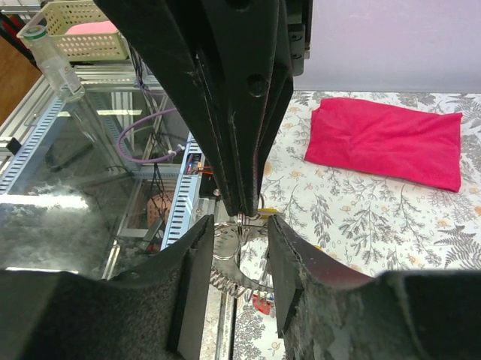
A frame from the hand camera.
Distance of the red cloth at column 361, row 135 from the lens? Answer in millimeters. around 602 millimeters
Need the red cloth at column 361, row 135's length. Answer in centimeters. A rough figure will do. around 29 centimeters
